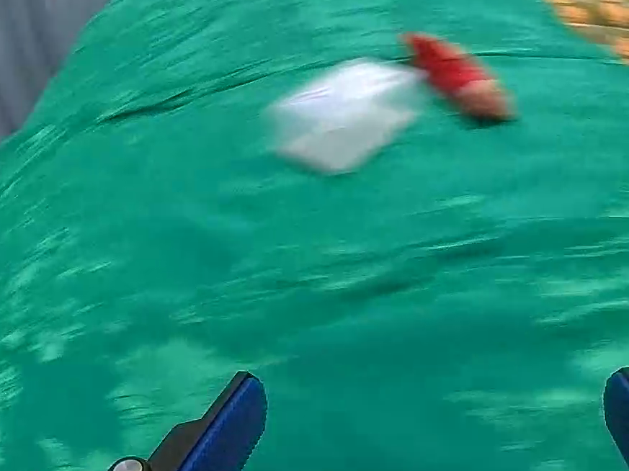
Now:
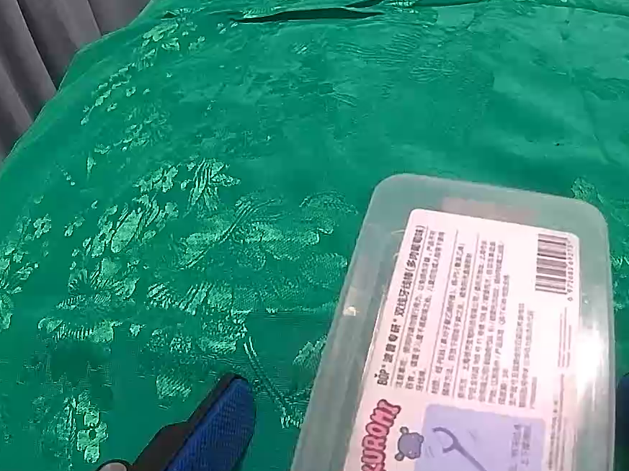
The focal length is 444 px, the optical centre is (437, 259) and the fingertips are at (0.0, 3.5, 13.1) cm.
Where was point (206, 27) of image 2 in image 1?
[73, 129]
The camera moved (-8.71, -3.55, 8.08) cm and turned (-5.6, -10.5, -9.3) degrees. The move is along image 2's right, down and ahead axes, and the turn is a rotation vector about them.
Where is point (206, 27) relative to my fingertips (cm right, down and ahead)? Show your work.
In image 1: (73, 129)
Lens distortion: too large to triangulate
Estimated depth ≈ 23.8 cm
Right of the camera ≈ -15.5 cm
Down from the camera ≈ -15.6 cm
From the fingertips = (right, down, depth) - fingertips = (-15.5, -15.6, 23.8) - (0.0, 3.5, 13.1) = (-15.5, -19.1, 10.7) cm
Between the fingers? no
